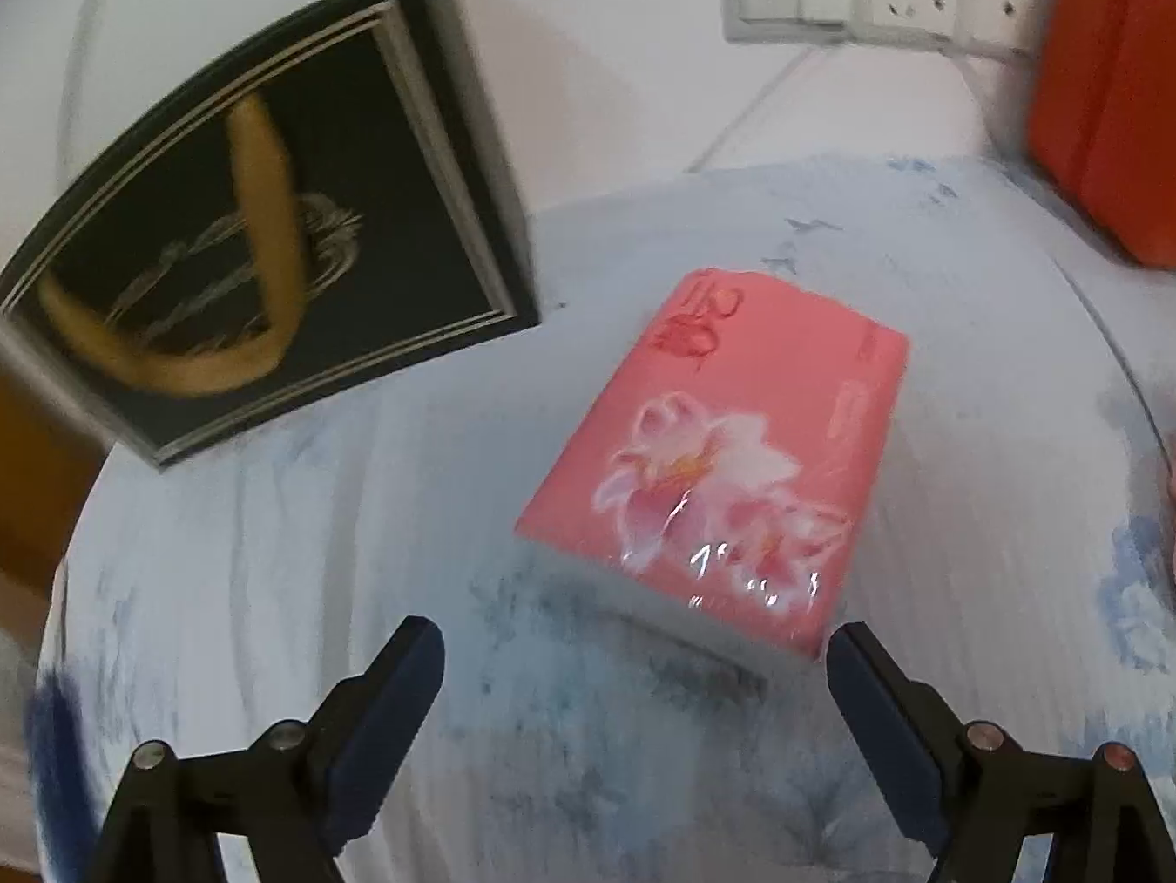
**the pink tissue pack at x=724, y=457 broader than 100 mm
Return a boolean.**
false

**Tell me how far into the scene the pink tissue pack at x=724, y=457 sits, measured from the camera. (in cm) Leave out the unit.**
13.5

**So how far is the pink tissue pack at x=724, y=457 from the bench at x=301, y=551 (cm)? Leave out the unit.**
19.0

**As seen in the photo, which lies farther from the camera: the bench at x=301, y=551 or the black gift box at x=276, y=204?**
bench

